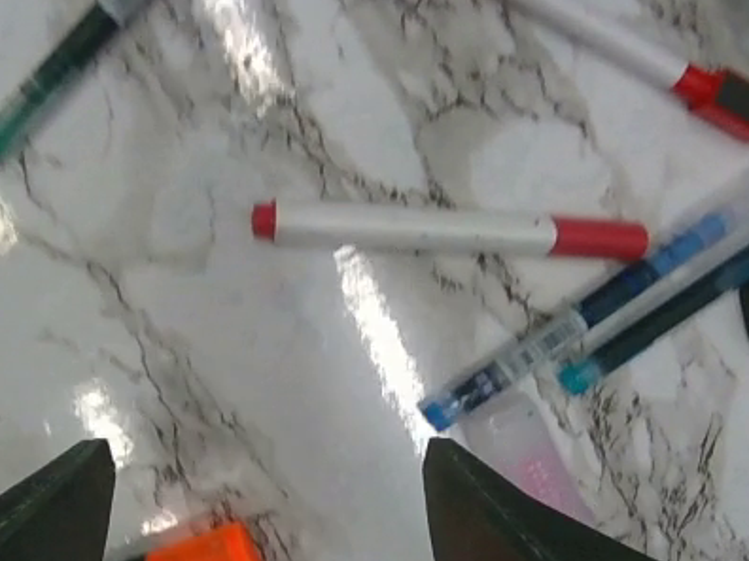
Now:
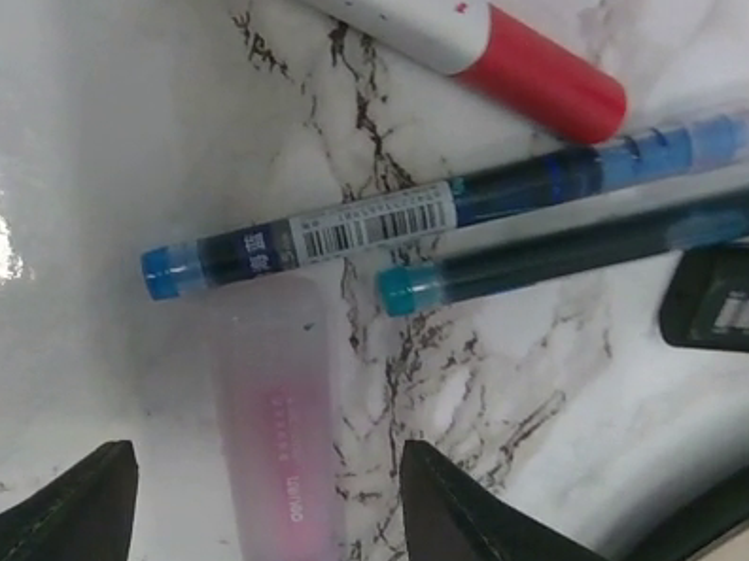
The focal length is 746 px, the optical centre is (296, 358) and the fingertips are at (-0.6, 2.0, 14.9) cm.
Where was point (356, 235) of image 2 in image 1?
[535, 353]
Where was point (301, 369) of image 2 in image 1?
[537, 445]
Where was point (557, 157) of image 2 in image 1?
[625, 272]
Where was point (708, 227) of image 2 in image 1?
[738, 272]
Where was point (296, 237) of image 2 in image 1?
[502, 367]
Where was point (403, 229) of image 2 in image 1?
[559, 341]
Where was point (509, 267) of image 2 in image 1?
[632, 340]
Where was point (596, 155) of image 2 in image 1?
[647, 261]
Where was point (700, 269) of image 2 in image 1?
out of view
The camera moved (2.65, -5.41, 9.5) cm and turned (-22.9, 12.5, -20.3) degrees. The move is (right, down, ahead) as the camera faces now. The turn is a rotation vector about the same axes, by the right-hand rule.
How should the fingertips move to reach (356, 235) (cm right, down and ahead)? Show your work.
Same point in image 1: (535, 353)
Lens distortion: small
Without the rotation = (535, 353) rotated by (22.9, -12.5, 20.3) degrees = (416, 110)
Disparity in y = 110 − 235 = -125 px
Pixels from centre = 110 − 358 = -248 px
Depth = (focal length × move down − pixels from centre × move ahead) / disparity = (746 × (-5.41) − (-248) × 9.5) / (-125) = (-4035.86 − (-2356)) / (-125) = -1679.86 / (-125) = 13.4 cm
Right of the camera = (x − centre x) × depth / focal length = (356 − 296) × 13.4 / 746 = 1.1 cm
Down from the camera = (y − centre y) × depth / focal length = (235 − 358) × 13.4 / 746 = -2.2 cm
Offset = (right, down, depth) − fingertips = (1.1, -2.2, 13.4) − (-0.6, 2.0, 14.9) = (1.7, -4.2, -1.5) cm
Is that point where the fingertips would close? no
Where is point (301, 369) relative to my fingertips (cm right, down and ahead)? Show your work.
Same point in image 1: (537, 445)
Lens distortion: small
Without the rotation = (537, 445) rotated by (22.9, -12.5, 20.3) degrees = (379, 198)
Disparity in y = 198 − 369 = -171 px
Pixels from centre = 198 − 358 = -160 px
Depth = (focal length × move down − pixels from centre × move ahead) / disparity = (746 × (-5.41) − (-160) × 9.5) / (-171) = (-4035.86 − (-1520)) / (-171) = -2515.86 / (-171) = 14.7 cm
Right of the camera = (x − centre x) × depth / focal length = (301 − 296) × 14.7 / 746 = 0.1 cm
Down from the camera = (y − centre y) × depth / focal length = (369 − 358) × 14.7 / 746 = 0.2 cm
Offset = (right, down, depth) − fingertips = (0.1, 0.2, 14.7) − (-0.6, 2.0, 14.9) = (0.7, -1.8, -0.2) cm
Is that point where the fingertips would close? maybe
